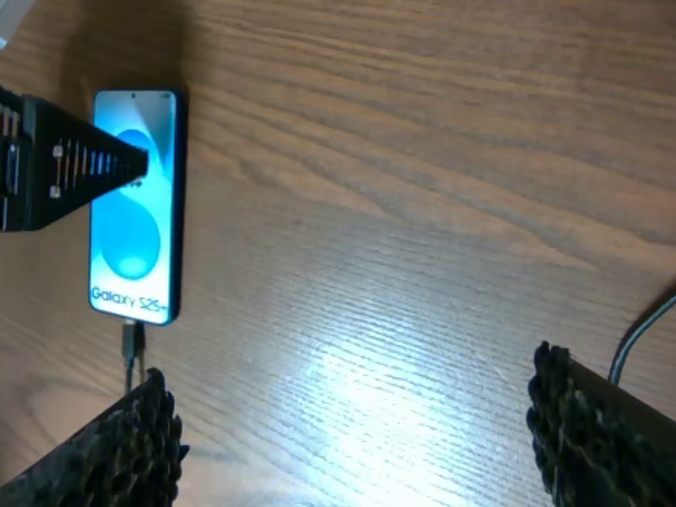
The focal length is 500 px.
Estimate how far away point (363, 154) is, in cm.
28.6
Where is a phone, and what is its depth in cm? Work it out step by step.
Location: (136, 213)
Opposite edges: (133, 318), (142, 89)
Size in pixels = √((142 - 133)² + (318 - 89)²) = 229 px
True size ≈ 15.5 cm
Depth = focal length · true size / size in pixels = 500 · 15.5 / 229 = 33.8 cm
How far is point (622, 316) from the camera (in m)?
0.243
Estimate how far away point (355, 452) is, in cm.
30.0
